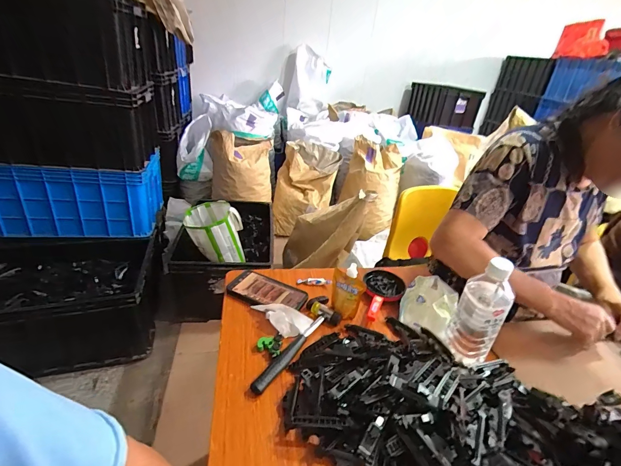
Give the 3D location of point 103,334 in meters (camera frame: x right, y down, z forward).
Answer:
(-0.914, 0.448, 1.425)

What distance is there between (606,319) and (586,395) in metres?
0.16

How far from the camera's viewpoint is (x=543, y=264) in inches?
30.40

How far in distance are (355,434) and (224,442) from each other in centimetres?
17.5

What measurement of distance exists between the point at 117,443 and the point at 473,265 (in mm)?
615

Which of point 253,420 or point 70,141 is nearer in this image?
point 253,420

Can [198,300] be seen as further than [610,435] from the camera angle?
Yes

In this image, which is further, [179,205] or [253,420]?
[179,205]

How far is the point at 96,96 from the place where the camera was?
1.22 metres

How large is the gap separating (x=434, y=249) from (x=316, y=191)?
4.859 ft

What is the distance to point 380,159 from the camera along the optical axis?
2.10m

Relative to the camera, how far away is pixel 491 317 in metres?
0.50

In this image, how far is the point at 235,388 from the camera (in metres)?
0.49

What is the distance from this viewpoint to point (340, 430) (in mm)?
424

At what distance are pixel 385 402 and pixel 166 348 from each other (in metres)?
1.13

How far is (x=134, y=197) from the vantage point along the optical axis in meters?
1.43

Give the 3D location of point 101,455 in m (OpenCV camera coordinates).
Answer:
(-0.166, 0.177, 0.257)

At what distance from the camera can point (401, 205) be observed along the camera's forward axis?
1102 mm

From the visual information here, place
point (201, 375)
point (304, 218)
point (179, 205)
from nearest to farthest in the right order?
point (201, 375) < point (304, 218) < point (179, 205)

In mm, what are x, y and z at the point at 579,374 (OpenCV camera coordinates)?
(489, 258, 589)

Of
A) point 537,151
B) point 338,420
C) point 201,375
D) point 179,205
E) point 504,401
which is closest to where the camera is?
point 338,420

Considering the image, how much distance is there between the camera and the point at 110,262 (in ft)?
4.86

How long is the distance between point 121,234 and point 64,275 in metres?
0.27
